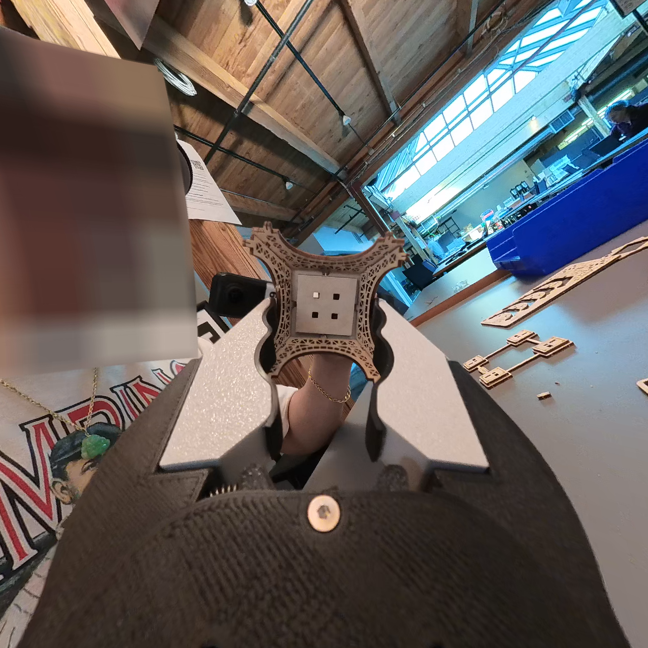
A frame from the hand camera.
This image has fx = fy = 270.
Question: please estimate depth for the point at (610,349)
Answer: About 21.5 cm.

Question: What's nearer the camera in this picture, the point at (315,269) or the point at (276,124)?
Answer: The point at (315,269) sits closer.

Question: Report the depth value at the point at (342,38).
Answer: I'd estimate 300.6 cm.

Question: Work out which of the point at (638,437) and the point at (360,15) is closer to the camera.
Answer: The point at (638,437) is closest.

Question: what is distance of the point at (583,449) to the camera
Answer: Depth: 15.5 cm.

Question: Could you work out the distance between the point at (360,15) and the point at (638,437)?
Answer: That's roughly 385.3 cm.

